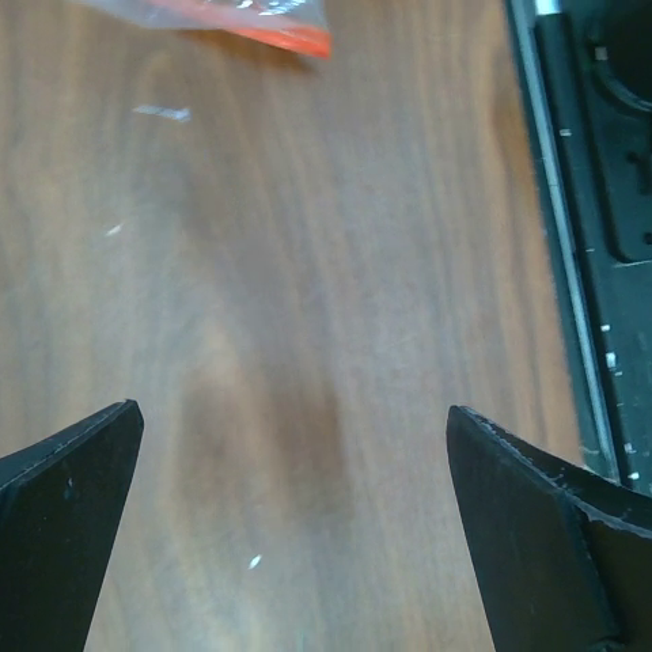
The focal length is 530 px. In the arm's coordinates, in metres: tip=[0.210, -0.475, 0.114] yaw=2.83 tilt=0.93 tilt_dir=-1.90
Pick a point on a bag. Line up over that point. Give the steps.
Bag: pixel (292, 26)
Where the gripper would land: (295, 402)
Offset right in the picture ≈ -0.004 m
Offset up in the picture ≈ 0.181 m
Picture right, in the arm's axes = (cos(yaw), sin(yaw)) = (cos(2.83), sin(2.83)) = (-0.952, 0.307)
Picture up, in the arm's axes = (-sin(yaw), cos(yaw)) = (-0.307, -0.952)
Move = offset right * picture right + offset up * picture up = -0.004 * (-0.952, 0.307) + 0.181 * (-0.307, -0.952) = (-0.052, -0.174) m
New position = tip + move = (0.210, -0.475) + (-0.052, -0.174) = (0.158, -0.649) m
Distance to move = sqrt((-0.052)^2 + (-0.174)^2) = 0.182 m
Lined up already (within 0.02 m)? 0.182 >= 0.02, so no
